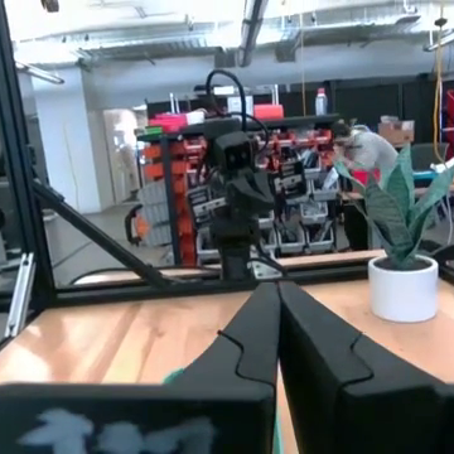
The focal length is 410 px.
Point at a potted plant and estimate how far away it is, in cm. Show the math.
Pixel: (402, 271)
Endpoints: (395, 162), (429, 318)
Span in the image = sqrt((429 - 395)^2 + (318 - 162)^2) = 160 px
Physical span: about 22.4 cm
Distance = focal length * physical span / span in the image = 410 * 22.4 / 160 = 57.4 cm
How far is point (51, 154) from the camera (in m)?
4.881
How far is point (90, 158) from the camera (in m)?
4.907
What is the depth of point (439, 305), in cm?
61.3
